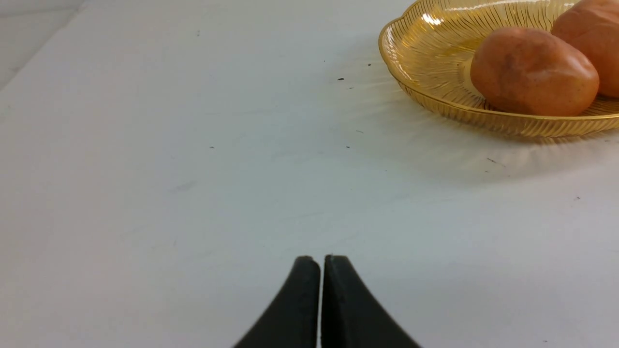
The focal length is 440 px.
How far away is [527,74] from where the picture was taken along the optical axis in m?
0.310

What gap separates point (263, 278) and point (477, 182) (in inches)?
6.31

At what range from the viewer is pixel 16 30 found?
0.650 m

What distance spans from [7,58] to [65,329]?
0.474 metres

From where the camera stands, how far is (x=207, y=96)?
434 millimetres

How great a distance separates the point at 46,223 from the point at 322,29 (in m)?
0.359

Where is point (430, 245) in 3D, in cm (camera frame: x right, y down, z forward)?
(7.3, 4.1, 26.7)

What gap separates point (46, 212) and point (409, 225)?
0.875 ft

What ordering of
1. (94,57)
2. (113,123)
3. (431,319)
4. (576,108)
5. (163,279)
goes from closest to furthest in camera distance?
(431,319) → (163,279) → (576,108) → (113,123) → (94,57)

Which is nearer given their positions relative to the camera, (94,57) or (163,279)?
(163,279)

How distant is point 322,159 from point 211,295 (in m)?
0.137

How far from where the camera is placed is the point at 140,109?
0.429m

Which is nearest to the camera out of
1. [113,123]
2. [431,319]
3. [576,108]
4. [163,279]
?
[431,319]

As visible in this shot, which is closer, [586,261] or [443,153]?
[586,261]

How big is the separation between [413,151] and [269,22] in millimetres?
313

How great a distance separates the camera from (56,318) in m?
0.259

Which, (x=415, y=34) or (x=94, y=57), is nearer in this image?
(x=415, y=34)

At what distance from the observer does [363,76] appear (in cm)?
42.9

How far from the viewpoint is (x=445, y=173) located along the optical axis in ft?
1.030

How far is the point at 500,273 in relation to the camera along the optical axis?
0.248m

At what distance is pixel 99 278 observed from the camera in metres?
0.277

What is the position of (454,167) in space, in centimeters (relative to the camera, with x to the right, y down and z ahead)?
(10.4, -0.8, 31.7)

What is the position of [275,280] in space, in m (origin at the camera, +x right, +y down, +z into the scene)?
(-0.021, 0.060, 0.261)
